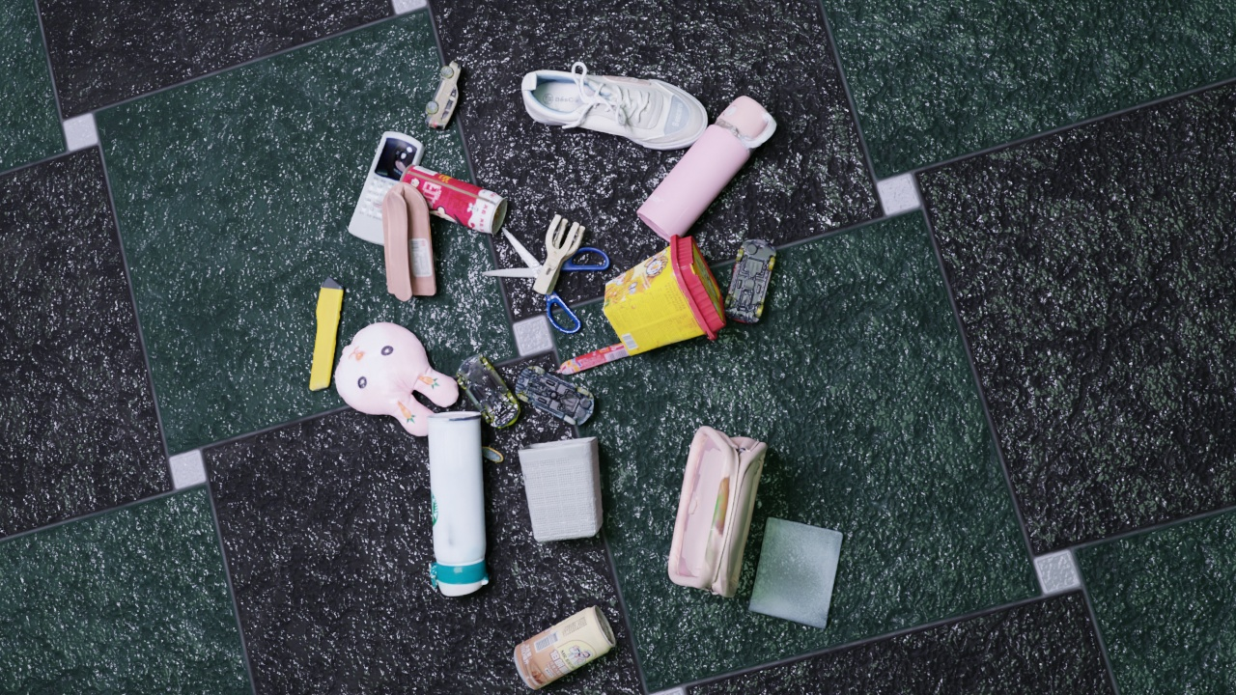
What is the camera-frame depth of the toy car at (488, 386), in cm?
113.9
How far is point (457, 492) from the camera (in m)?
1.068
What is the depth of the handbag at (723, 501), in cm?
99.8
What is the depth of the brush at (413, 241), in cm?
111.9
